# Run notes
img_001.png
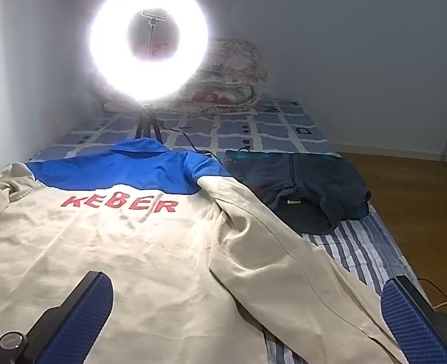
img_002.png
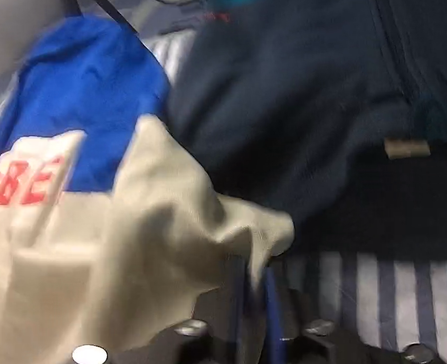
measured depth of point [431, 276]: 13.9 cm.
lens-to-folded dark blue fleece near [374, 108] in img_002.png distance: 17.3 cm.
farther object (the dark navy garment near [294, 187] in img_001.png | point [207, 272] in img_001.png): The dark navy garment near [294, 187] in img_001.png.
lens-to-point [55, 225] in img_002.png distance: 25.0 cm.
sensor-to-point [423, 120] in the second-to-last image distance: 195.2 cm.
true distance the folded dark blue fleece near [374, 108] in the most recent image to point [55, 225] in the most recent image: 25.6 cm.
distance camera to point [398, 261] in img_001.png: 50.3 cm.
